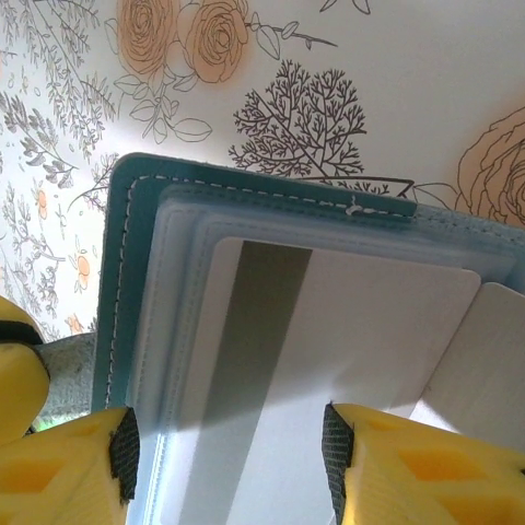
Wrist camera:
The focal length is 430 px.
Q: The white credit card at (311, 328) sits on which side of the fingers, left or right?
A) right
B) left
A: A
